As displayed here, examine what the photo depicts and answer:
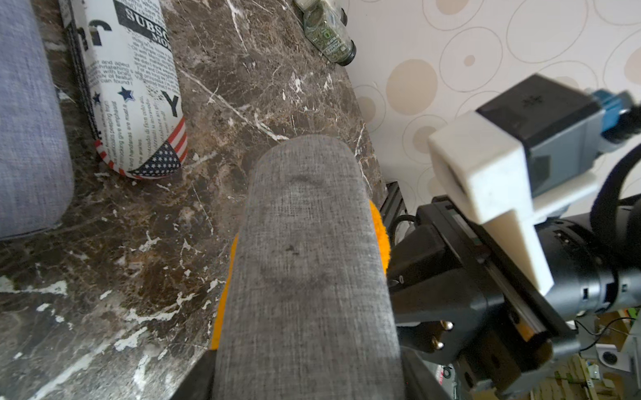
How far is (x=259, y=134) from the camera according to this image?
32.0 cm

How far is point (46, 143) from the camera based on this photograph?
5.39 inches

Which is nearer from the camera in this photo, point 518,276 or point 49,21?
point 518,276

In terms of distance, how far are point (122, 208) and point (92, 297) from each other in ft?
0.184

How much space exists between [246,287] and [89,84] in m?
0.165

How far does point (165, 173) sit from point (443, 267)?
7.59 inches

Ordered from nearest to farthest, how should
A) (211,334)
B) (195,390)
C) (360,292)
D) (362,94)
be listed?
1. (195,390)
2. (360,292)
3. (211,334)
4. (362,94)

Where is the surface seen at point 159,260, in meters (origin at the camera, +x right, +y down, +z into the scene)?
(-0.121, 0.042, 0.199)

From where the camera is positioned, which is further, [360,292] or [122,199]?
[122,199]

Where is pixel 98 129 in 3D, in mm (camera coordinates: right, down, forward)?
(-137, -41, 165)

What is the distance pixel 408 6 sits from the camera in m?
0.557

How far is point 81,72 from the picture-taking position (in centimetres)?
16.7

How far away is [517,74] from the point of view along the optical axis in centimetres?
52.6

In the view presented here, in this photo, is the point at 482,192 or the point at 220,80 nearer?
the point at 482,192

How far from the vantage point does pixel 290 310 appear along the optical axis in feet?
0.288

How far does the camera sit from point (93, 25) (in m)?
0.163

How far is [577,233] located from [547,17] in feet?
1.599

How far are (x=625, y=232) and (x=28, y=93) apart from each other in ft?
1.044

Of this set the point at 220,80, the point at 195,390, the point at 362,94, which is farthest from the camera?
the point at 362,94

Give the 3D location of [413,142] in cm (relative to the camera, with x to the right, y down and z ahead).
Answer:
(21.2, -12.3, 64.8)

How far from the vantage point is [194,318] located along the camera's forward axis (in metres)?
0.211

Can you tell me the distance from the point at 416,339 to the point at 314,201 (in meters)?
0.109

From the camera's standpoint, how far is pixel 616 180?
0.150 m
